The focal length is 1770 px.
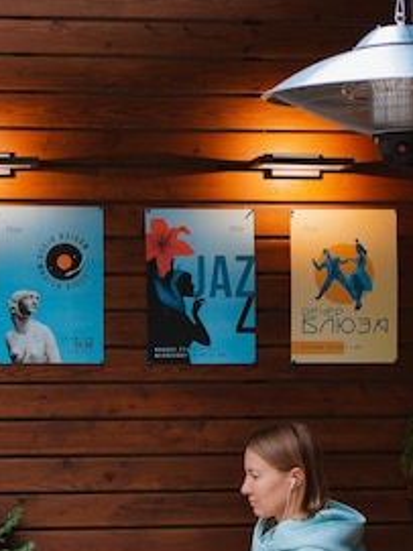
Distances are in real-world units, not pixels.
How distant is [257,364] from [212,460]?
344mm

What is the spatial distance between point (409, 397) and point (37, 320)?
49.3 inches

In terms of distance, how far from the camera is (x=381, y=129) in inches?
167

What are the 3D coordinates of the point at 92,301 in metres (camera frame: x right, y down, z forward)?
(-0.37, 0.08, 5.69)

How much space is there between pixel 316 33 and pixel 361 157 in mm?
432

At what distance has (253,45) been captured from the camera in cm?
587

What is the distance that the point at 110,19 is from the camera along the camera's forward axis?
229 inches

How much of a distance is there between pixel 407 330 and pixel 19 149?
1.40 meters

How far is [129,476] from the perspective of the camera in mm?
5668

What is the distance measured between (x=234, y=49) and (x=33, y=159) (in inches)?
30.0

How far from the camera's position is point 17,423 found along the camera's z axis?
5629 mm

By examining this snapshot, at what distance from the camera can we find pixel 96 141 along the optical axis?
575cm

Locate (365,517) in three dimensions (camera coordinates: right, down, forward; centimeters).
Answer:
(52, 79, 575)

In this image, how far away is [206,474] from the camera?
225 inches

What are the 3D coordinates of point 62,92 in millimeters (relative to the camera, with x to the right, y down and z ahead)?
(-466, -589, 5749)

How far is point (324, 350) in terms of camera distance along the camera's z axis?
5.81 metres

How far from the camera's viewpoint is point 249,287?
5.78 m

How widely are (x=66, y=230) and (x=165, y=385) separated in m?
0.59
